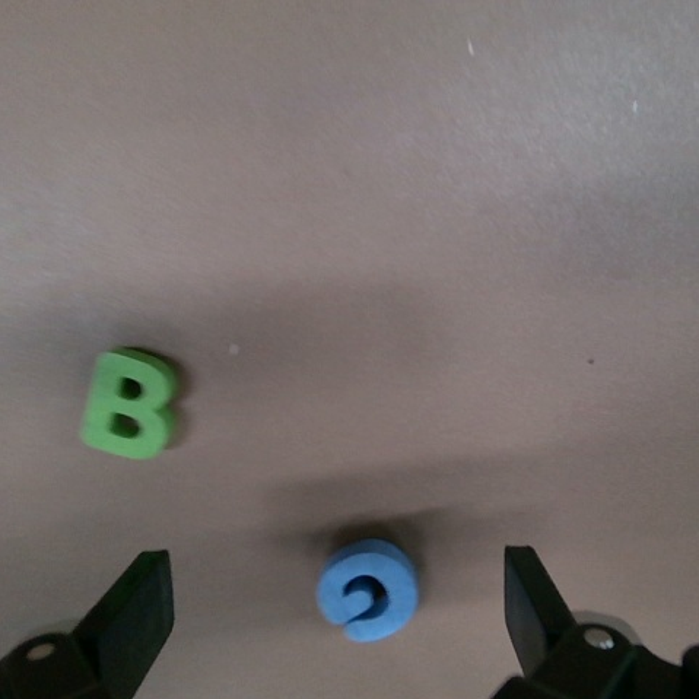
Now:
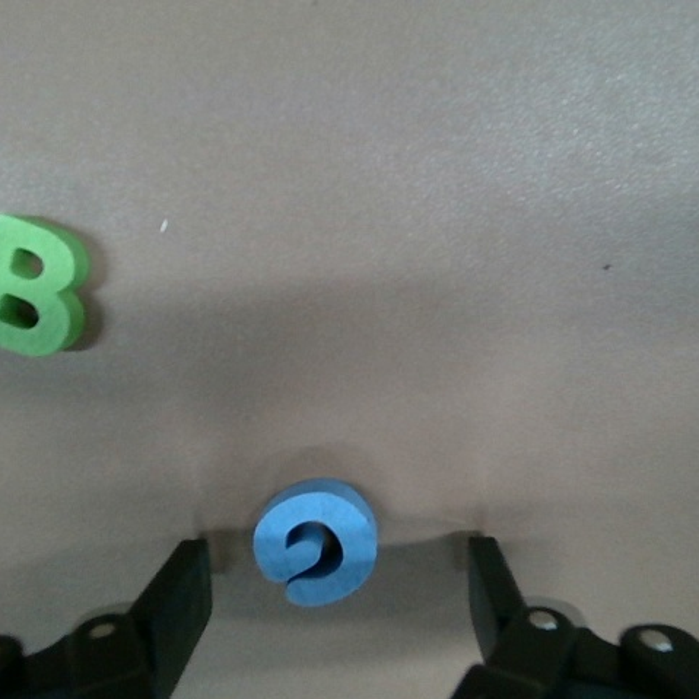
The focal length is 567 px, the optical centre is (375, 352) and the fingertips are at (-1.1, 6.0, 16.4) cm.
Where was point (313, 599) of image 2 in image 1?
[367, 635]
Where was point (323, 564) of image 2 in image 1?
[374, 608]
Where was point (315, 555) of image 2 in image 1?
[368, 601]
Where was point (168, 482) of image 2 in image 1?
[245, 548]
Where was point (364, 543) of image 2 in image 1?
[406, 590]
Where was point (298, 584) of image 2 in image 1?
[355, 624]
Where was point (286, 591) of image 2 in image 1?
[345, 631]
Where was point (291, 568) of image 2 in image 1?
[348, 612]
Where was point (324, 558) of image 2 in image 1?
[375, 603]
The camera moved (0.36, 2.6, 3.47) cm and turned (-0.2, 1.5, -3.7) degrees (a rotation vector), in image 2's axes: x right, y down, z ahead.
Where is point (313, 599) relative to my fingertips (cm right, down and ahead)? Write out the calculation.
Same point in image 1: (367, 635)
Lens distortion: small
Without the rotation = (367, 635) rotated by (0.2, -1.5, 3.7) degrees = (334, 631)
Shift in y = 631 − 599 = 32 px
Pixels from centre = 631 − 352 = 279 px
Depth = (focal length × move down − pixels from centre × move ahead) / shift = (567 × 2.6 − 279 × 3.47) / 32 = (1474.2 − 968.13) / 32 = 506.07 / 32 = 15.8 cm
Right of the camera = (x − centre x) × depth / focal length = (313 − 375) × 15.8 / 567 = -1.7 cm
Down from the camera = (y − centre y) × depth / focal length = (599 − 352) × 15.8 / 567 = 6.9 cm
Offset = (right, down, depth) − fingertips = (-1.7, 6.9, 15.8) − (-1.1, 6.0, 16.4) = (-0.6, 0.9, -0.6) cm
Would the fingertips close on that exact spot? yes
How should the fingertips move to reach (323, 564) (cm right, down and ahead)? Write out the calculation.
Same point in image 1: (374, 608)
Lens distortion: small
Without the rotation = (374, 608) rotated by (0.2, -1.5, 3.7) degrees = (343, 605)
Shift in y = 605 − 564 = 41 px
Pixels from centre = 605 − 352 = 253 px
Depth = (focal length × move down − pixels from centre × move ahead) / shift = (567 × 2.6 − 253 × 3.47) / 41 = (1474.2 − 877.91) / 41 = 596.29 / 41 = 14.5 cm
Right of the camera = (x − centre x) × depth / focal length = (323 − 375) × 14.5 / 567 = -1.3 cm
Down from the camera = (y − centre y) × depth / focal length = (564 − 352) × 14.5 / 567 = 5.4 cm
Offset = (right, down, depth) − fingertips = (-1.3, 5.4, 14.5) − (-1.1, 6.0, 16.4) = (-0.2, -0.6, -1.9) cm
Would the fingertips close on that exact spot? yes
